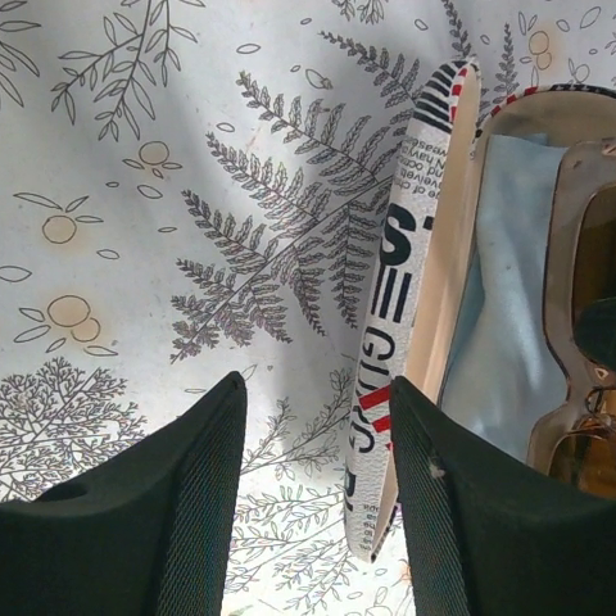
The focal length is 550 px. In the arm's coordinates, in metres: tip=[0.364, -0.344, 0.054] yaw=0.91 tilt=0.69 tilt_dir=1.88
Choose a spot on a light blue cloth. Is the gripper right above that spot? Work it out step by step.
Light blue cloth: at (503, 390)
Going straight down, the gripper lands at: (265, 331)
Offset right in the picture ≈ 0.065 m
Offset up in the picture ≈ -0.015 m
Picture right, in the arm's axes = (cos(yaw), sin(yaw)) = (cos(0.91), sin(0.91)) = (0.614, 0.790)
Picture up, in the arm's axes = (-sin(yaw), cos(yaw)) = (-0.790, 0.614)
Move = offset right * picture right + offset up * picture up = 0.065 * (0.614, 0.790) + (-0.015) * (-0.790, 0.614) = (0.052, 0.042) m
Goal = tip + move = (0.364, -0.344) + (0.052, 0.042) = (0.416, -0.302) m
Length of the move = sqrt(0.052^2 + 0.042^2) = 0.067 m
Lined up (within 0.02 m)? 0.067 >= 0.02, so no
